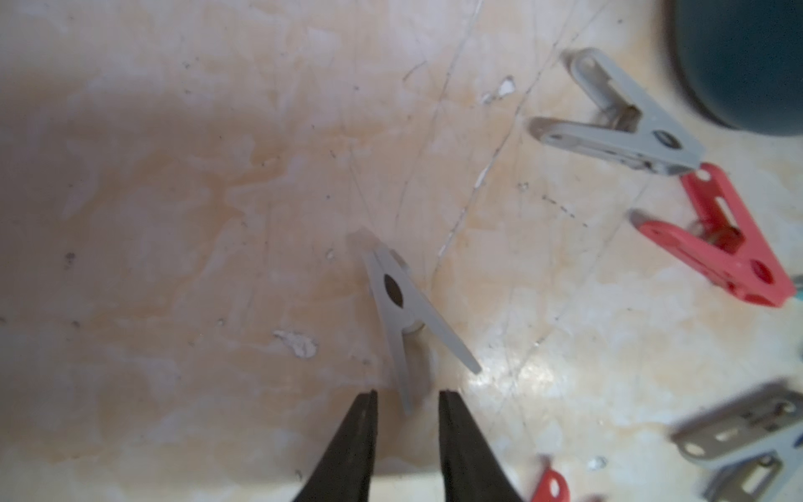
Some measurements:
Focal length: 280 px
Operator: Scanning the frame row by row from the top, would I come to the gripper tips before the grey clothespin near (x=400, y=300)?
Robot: No.
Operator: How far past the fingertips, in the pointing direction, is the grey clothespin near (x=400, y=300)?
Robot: 0.9 inches.
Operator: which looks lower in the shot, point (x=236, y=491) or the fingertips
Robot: Point (x=236, y=491).
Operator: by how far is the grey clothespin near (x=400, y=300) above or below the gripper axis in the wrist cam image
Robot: 1.0 inches up.
